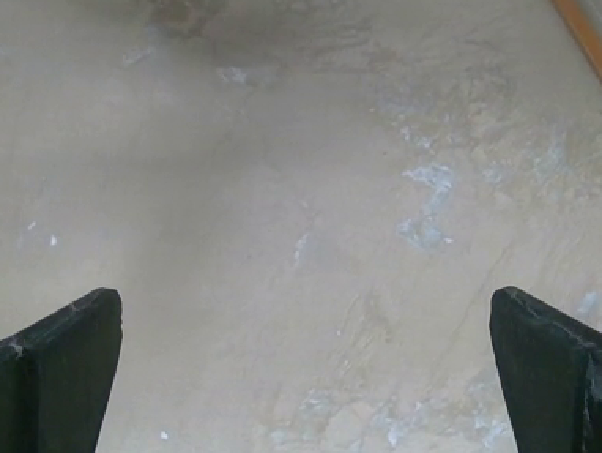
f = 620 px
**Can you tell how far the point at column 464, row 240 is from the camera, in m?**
Approximately 0.403 meters.

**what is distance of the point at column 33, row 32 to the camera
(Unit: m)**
Approximately 0.481 meters.

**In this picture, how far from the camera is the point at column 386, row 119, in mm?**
Approximately 420 millimeters.

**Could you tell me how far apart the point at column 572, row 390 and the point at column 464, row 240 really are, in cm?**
Approximately 31.0 centimeters.

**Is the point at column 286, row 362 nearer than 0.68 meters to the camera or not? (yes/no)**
Yes.

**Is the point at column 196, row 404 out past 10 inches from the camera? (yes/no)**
Yes.

